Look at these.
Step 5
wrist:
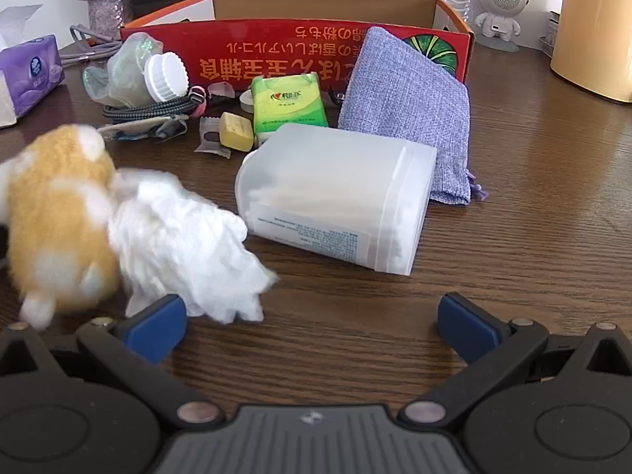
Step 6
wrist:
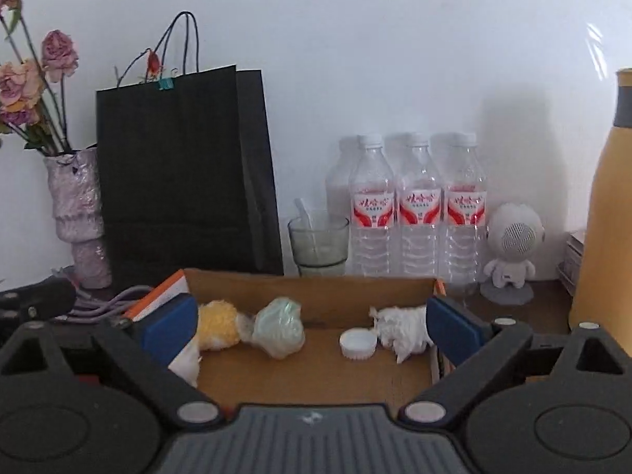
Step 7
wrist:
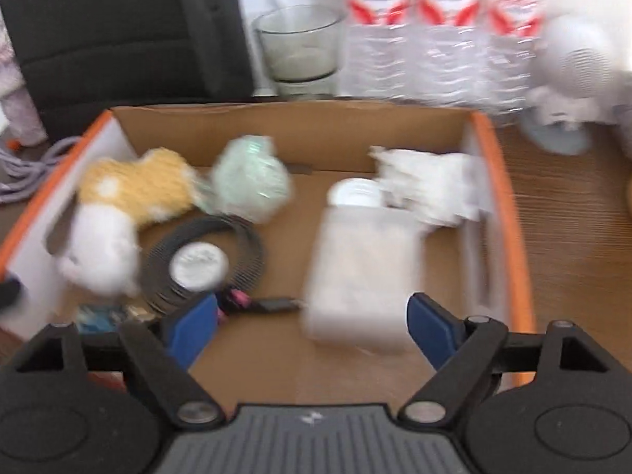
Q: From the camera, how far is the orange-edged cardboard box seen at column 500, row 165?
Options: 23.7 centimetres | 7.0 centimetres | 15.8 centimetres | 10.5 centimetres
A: 23.7 centimetres
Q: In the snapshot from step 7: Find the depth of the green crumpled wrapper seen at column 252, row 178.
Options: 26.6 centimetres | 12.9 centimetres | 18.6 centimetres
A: 26.6 centimetres
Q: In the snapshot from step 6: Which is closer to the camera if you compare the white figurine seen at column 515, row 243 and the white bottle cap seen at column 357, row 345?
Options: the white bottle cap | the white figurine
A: the white bottle cap
